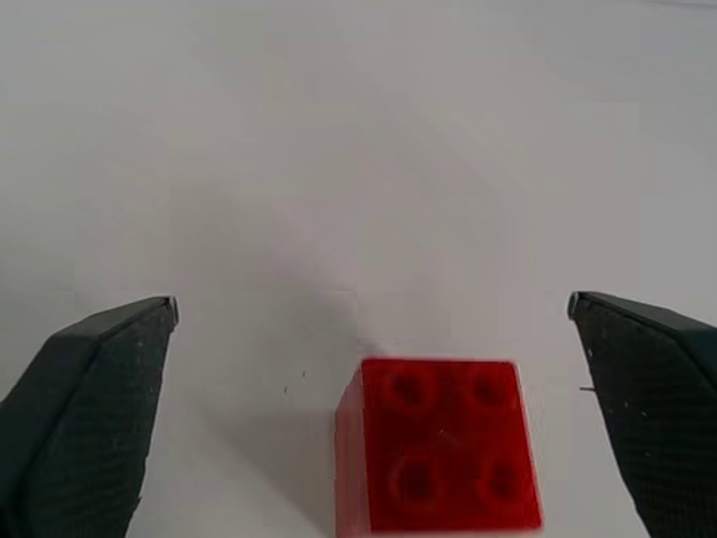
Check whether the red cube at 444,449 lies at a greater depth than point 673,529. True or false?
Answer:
true
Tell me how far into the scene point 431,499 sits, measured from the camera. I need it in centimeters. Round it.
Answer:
10 centimeters
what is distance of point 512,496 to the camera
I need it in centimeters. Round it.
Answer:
10 centimeters
